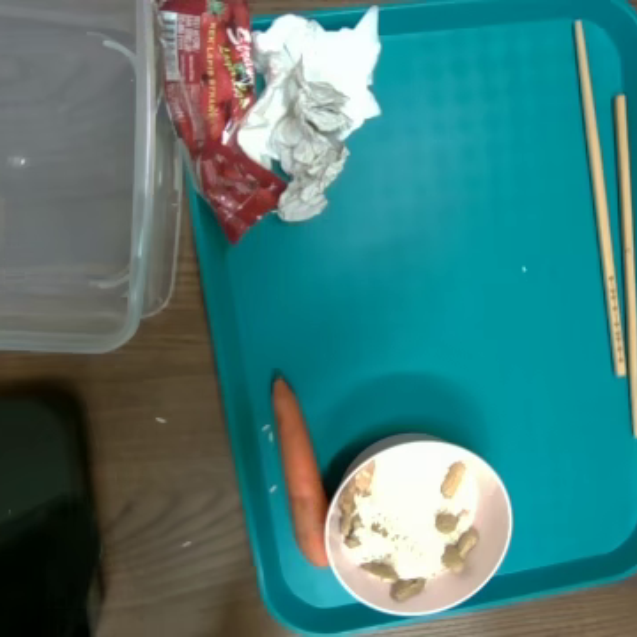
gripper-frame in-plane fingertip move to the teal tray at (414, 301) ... Right 29 millimeters, down 86 millimeters.
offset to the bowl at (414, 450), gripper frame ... Right 30 millimeters, down 178 millimeters, forward 240 millimeters.
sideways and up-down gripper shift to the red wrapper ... Left 90 millimeters, up 79 millimeters.
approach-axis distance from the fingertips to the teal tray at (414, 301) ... 280 millimeters.
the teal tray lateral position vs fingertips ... Right 29 millimeters.
